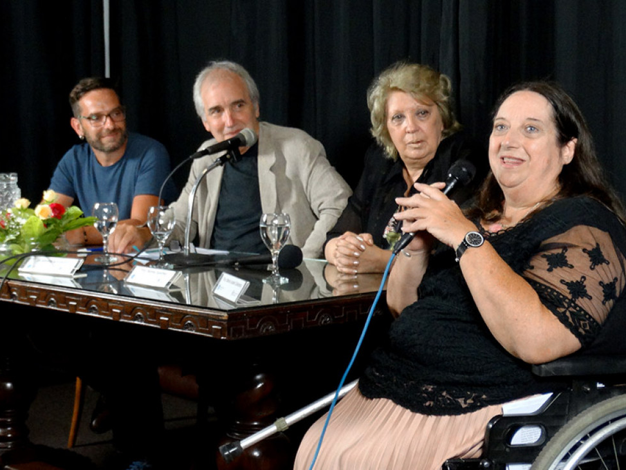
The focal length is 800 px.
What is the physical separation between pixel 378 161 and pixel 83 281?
117 centimetres

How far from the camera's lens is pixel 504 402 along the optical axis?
1.48 metres

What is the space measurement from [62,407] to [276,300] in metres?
2.22

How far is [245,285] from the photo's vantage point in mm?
1663

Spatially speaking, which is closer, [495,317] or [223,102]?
[495,317]

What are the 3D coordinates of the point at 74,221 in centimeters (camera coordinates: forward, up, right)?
(245, 4, -73)

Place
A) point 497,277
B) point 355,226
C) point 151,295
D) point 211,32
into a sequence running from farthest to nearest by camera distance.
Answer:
point 211,32 > point 355,226 > point 151,295 > point 497,277

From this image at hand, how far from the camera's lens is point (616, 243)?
5.05ft

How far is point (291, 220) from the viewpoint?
301cm

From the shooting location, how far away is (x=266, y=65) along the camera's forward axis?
11.6 ft

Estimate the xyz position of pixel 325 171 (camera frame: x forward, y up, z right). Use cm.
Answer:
(298, 24, 5)

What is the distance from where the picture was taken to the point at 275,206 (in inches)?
117

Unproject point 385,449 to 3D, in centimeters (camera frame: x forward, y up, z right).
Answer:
(149, -40, 13)

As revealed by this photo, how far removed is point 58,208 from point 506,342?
1475mm

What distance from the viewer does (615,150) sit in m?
2.45

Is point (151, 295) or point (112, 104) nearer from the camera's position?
point (151, 295)

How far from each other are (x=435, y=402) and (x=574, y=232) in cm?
41

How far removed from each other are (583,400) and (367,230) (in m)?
1.29

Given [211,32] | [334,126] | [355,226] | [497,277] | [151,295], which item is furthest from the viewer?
[211,32]

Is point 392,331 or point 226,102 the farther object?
point 226,102

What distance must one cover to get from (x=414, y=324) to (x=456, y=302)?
0.10 meters

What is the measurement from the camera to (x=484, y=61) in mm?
2665

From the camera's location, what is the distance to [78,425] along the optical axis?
2.94 metres
